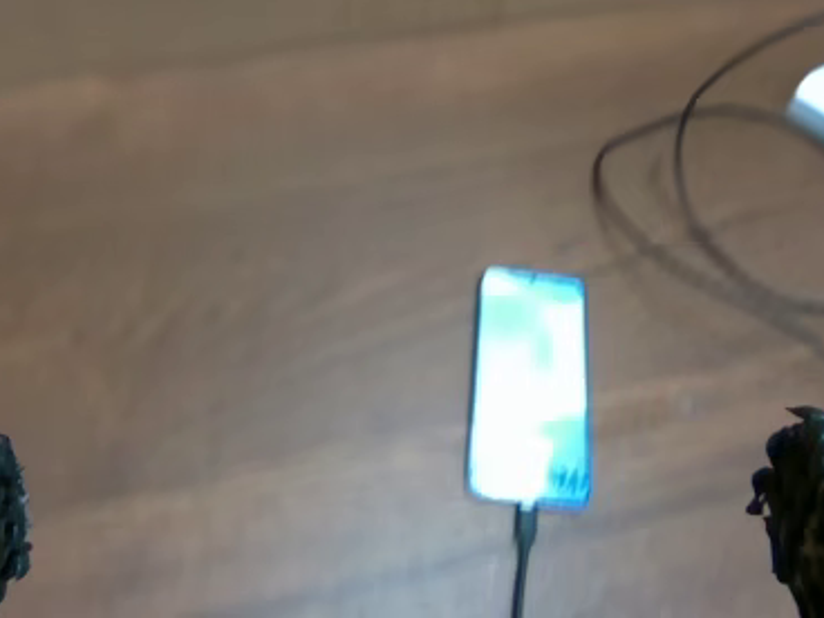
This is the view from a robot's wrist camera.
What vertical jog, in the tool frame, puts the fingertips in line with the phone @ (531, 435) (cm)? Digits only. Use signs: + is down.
25.6
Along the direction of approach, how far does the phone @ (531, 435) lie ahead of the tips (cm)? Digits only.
28.3
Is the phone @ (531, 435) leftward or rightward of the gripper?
right
